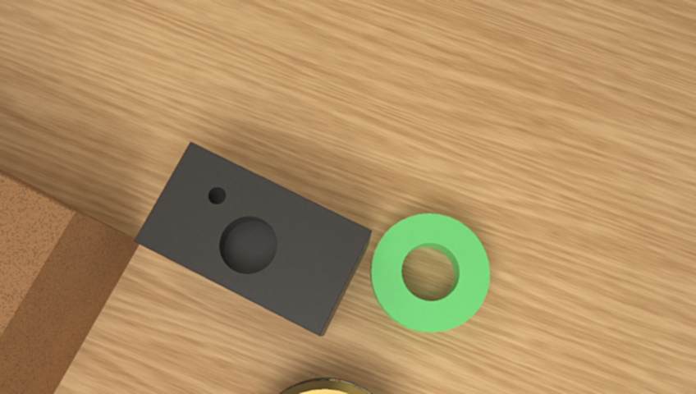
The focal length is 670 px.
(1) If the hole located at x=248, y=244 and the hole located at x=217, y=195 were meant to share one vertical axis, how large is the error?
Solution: 3 cm
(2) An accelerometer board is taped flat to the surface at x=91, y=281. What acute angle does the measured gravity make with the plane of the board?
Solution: 0 deg
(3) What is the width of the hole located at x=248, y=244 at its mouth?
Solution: 3 cm
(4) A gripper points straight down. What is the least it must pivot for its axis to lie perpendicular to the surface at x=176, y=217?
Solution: 0 deg
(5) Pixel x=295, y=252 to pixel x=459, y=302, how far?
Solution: 10 cm
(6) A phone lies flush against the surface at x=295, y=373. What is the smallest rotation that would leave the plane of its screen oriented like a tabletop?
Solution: 0 deg
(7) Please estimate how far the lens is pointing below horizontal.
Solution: 78 deg
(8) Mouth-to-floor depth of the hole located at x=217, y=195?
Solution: 1 cm
